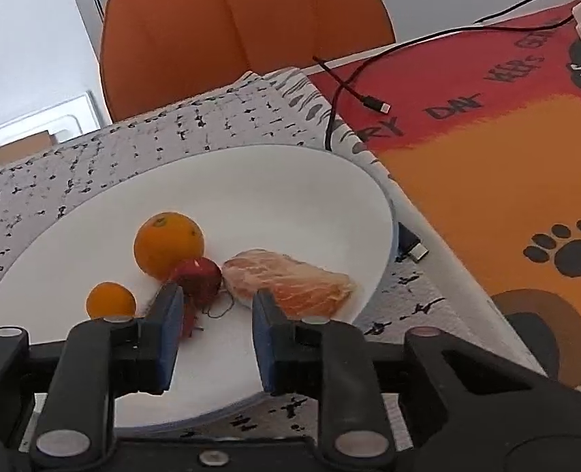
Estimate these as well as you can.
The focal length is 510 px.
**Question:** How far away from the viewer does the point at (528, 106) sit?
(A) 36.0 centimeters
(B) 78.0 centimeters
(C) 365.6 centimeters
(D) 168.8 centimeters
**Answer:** (A) 36.0 centimeters

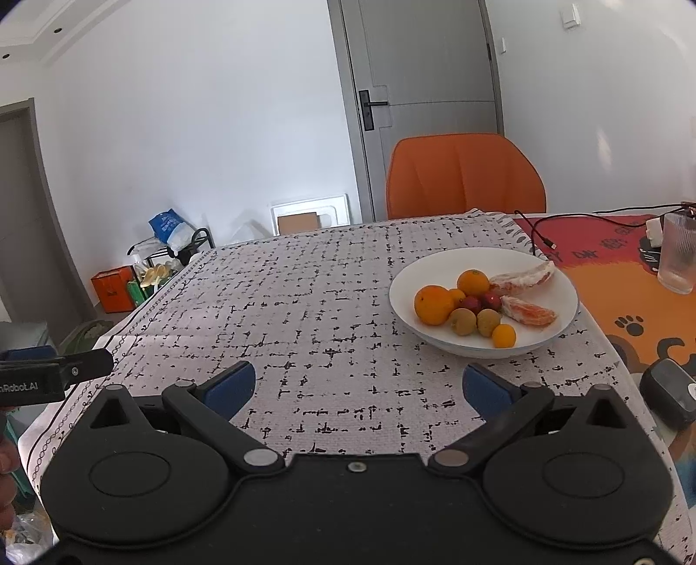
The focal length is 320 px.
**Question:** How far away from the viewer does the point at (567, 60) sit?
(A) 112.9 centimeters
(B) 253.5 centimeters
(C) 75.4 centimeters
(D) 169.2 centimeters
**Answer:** (C) 75.4 centimeters

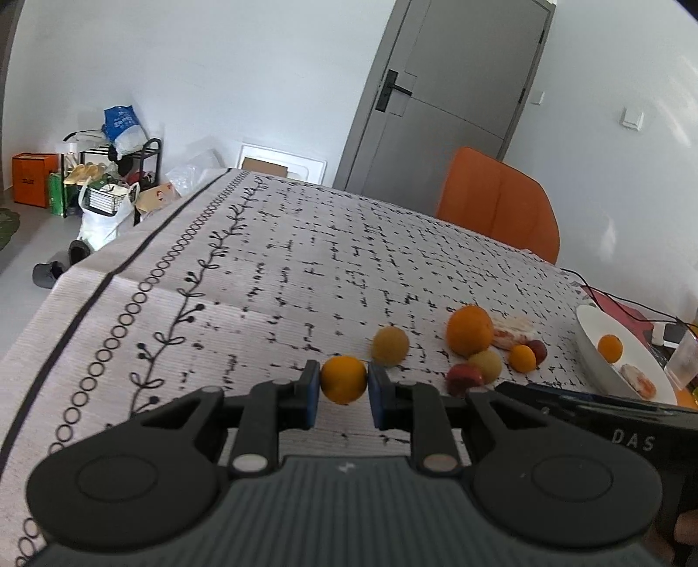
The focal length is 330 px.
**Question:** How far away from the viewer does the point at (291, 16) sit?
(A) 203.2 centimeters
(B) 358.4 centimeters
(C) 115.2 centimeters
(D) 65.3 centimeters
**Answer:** (C) 115.2 centimeters

